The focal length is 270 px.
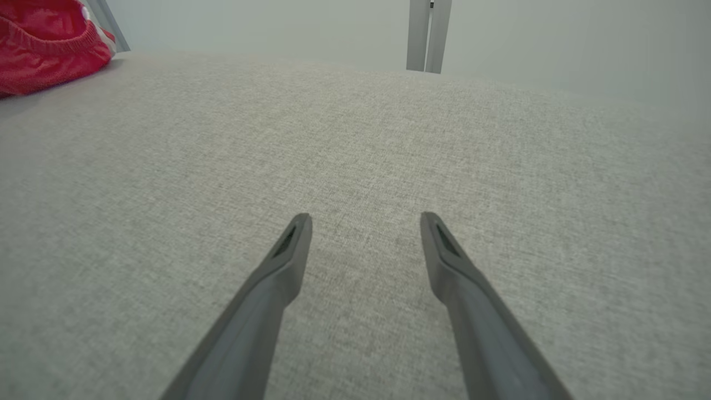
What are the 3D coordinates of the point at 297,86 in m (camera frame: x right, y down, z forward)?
(-0.052, -0.101, 0.243)

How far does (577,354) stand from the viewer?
0.276 ft

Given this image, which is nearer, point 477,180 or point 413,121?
point 477,180

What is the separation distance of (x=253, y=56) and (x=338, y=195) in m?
0.286

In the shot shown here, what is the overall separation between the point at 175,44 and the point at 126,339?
1026 mm

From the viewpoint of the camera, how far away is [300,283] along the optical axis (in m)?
0.089

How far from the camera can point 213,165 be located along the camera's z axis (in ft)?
0.533

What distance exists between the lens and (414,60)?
22.58 inches

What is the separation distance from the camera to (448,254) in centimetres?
8.5

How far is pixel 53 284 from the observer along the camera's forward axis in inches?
4.47

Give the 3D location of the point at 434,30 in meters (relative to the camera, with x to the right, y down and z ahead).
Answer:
(0.149, -0.323, 0.517)

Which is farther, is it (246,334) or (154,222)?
(154,222)

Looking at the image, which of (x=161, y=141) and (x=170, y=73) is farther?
(x=170, y=73)

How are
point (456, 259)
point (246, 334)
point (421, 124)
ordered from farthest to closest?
point (421, 124) > point (456, 259) > point (246, 334)

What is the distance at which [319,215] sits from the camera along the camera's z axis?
13.0cm

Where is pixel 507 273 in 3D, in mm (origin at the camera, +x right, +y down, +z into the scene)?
(58, 28, 105)

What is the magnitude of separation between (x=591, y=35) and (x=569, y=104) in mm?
363

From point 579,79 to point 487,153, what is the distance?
0.480 metres

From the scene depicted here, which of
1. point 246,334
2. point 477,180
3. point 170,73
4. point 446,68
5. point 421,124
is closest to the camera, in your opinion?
point 246,334

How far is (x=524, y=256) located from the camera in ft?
0.359

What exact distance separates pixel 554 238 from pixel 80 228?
0.742 ft

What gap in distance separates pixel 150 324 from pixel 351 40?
2.113ft

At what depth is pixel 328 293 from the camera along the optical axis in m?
0.103
